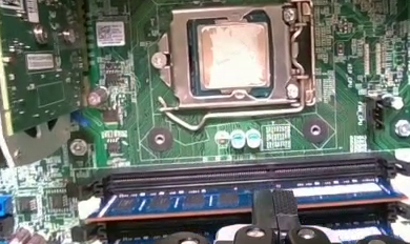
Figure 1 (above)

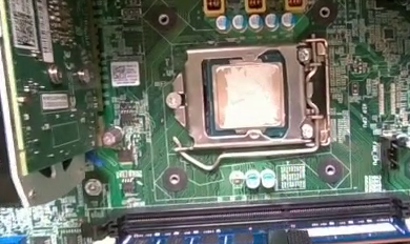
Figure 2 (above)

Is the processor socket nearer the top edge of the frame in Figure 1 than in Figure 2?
yes
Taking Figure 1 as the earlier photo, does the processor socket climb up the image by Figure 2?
no
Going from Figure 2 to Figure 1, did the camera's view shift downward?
yes
